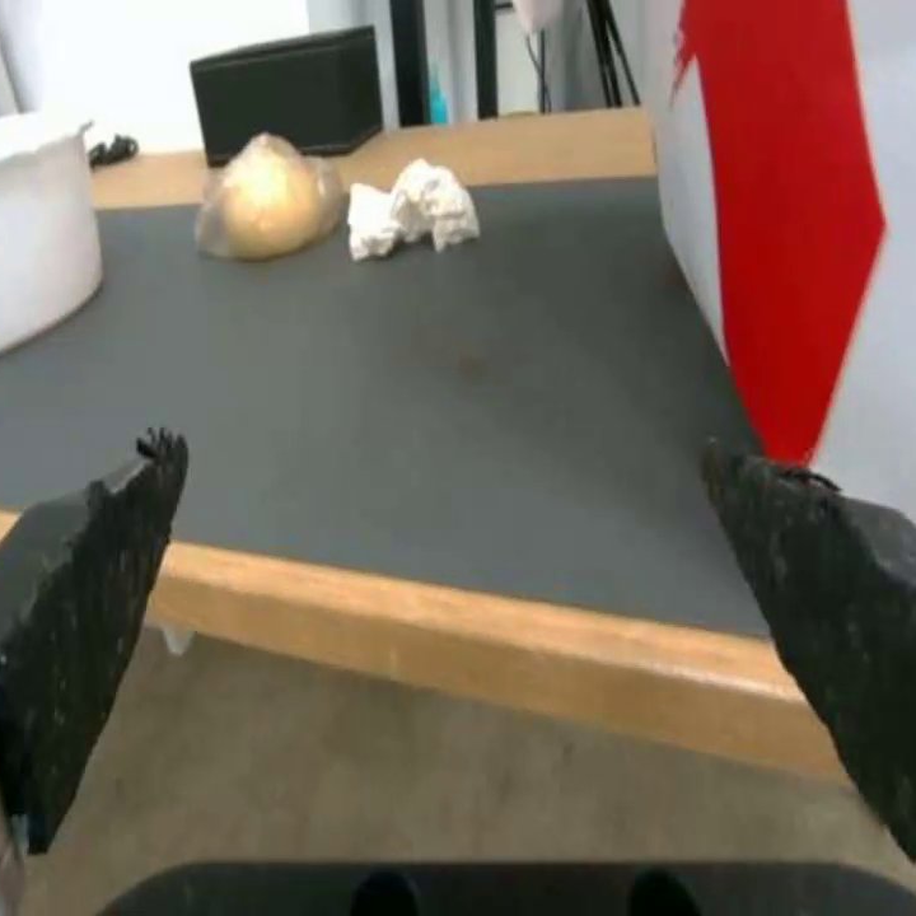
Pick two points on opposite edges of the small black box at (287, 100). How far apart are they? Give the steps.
Physical size ≈ 22.2 cm
Opposite edges: (200, 116), (378, 85)
Size in pixels = √((378 - 200)² + (116 - 85)²) = 181 px
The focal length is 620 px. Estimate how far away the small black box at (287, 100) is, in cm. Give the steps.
Distance from the camera = focal length × physical size / size in pixels = 620 × 22.2 / 181 = 76.0 cm
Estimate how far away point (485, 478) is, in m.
0.26
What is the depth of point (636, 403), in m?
0.28
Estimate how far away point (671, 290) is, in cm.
35.1
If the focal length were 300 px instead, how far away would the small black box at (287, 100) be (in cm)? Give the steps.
Distance from the camera = focal length × physical size / size in pixels = 300 × 22.2 / 181 = 36.8 cm
